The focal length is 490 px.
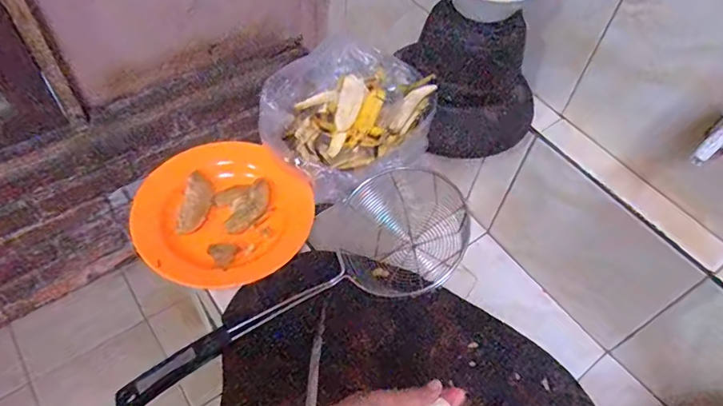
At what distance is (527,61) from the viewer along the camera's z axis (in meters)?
0.772

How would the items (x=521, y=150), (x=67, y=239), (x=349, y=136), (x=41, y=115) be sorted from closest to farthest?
(x=349, y=136) < (x=521, y=150) < (x=41, y=115) < (x=67, y=239)

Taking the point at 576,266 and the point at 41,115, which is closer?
the point at 576,266

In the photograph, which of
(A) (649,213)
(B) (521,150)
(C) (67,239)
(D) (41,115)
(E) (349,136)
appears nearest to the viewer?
(E) (349,136)

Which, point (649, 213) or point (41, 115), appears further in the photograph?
point (41, 115)

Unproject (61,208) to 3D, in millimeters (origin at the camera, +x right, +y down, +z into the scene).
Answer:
(-694, 14, 1146)

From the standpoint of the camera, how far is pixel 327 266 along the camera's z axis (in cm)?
55.4

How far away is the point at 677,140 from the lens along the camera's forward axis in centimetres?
65.0

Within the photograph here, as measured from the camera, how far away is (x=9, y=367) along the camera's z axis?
3.938 feet

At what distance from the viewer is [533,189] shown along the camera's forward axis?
83.9 cm

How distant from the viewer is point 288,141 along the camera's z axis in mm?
637

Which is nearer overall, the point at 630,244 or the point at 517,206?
the point at 630,244

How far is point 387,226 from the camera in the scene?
0.590 m

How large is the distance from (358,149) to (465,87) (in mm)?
192

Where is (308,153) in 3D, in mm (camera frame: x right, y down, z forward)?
(-68, -64, 633)

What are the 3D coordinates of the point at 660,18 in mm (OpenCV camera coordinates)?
(365, -225, 605)

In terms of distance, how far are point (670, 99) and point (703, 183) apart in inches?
4.64

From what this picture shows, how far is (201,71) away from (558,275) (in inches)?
35.76

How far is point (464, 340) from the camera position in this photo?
53.5 centimetres

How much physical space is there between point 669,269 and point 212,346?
621 mm

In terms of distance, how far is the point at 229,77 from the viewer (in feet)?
3.992

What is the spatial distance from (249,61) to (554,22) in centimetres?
76.0

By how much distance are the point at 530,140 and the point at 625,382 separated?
43.0 centimetres
